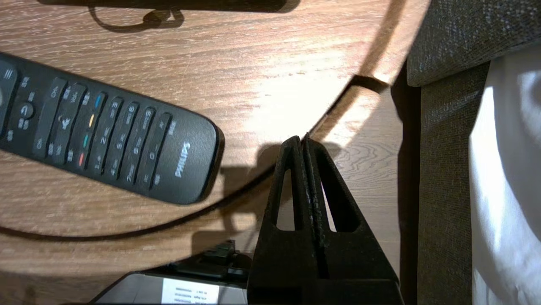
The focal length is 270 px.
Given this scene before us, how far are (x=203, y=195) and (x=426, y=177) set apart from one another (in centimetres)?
51.7

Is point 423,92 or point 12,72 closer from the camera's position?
point 12,72

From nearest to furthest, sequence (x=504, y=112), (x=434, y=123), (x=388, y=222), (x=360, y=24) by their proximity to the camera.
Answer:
(x=360, y=24) → (x=504, y=112) → (x=434, y=123) → (x=388, y=222)

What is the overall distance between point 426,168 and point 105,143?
0.559 meters

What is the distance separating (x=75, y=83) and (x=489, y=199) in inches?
17.12

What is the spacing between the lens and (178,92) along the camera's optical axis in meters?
0.149

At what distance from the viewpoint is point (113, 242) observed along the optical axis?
149 millimetres

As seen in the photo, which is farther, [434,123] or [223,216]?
[434,123]

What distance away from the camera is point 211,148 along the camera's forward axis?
0.136 m

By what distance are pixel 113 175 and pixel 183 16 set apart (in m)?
0.091

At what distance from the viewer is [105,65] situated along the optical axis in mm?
153

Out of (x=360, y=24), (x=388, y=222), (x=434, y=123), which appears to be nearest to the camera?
(x=360, y=24)

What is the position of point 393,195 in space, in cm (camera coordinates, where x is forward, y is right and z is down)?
(67.4, 29.8, 10.4)

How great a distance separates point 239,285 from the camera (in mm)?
479

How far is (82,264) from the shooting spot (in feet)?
0.477

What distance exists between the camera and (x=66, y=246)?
0.495 feet

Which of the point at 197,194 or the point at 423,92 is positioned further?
the point at 423,92

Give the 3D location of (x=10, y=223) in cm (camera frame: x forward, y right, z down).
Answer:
(15.8, -15.4, 4.1)

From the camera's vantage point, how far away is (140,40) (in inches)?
5.91

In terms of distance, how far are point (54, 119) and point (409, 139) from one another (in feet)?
2.293

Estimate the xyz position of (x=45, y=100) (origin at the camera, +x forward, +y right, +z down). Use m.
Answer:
(0.138, -0.117, -0.027)

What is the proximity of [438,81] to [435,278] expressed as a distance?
35.9cm

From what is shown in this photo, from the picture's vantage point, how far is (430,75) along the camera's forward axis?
1.639 ft
